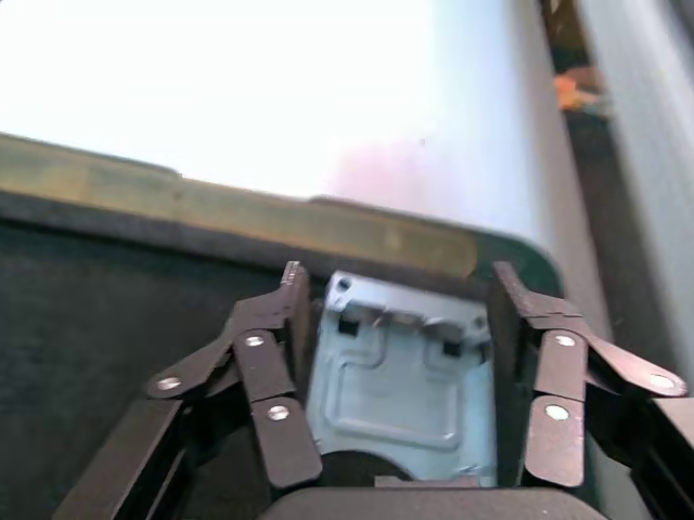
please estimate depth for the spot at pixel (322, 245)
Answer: 30.6cm
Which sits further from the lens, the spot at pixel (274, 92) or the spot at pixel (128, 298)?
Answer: the spot at pixel (274, 92)
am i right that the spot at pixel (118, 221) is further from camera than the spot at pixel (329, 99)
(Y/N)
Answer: N
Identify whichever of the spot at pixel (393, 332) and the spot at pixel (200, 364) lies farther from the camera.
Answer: the spot at pixel (393, 332)
